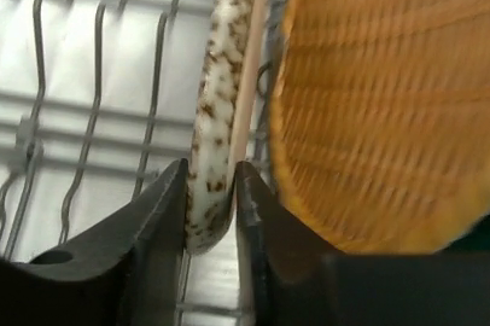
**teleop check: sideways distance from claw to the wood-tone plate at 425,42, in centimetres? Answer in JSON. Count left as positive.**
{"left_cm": -7.0}

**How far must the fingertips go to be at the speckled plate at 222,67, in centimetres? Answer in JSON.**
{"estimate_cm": 3.6}

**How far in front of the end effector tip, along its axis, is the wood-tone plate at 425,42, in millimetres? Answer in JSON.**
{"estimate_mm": 39}

